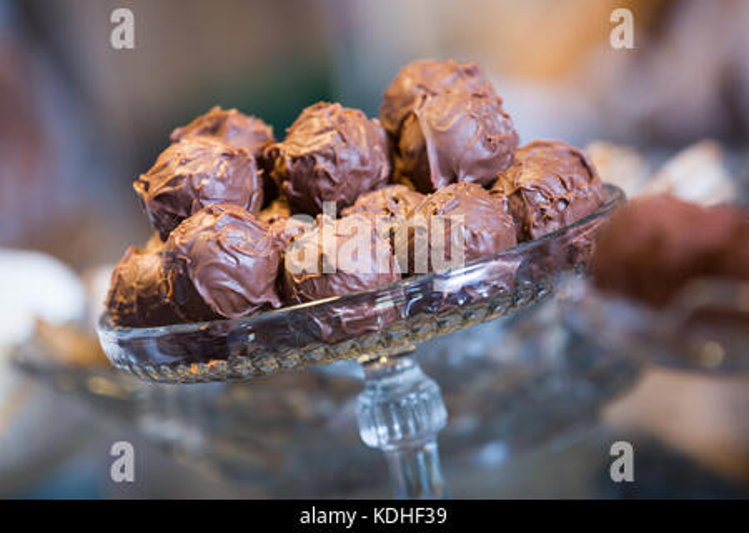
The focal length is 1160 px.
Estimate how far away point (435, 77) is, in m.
0.385
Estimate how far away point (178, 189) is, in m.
0.359
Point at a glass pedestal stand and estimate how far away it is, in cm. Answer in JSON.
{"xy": [403, 423], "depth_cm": 35.9}
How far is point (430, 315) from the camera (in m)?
0.323
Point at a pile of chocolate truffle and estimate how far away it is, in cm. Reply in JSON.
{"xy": [347, 174], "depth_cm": 36.2}
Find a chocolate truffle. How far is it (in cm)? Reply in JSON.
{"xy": [198, 182], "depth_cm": 35.8}
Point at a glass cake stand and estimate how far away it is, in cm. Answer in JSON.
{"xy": [368, 340], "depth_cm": 32.4}
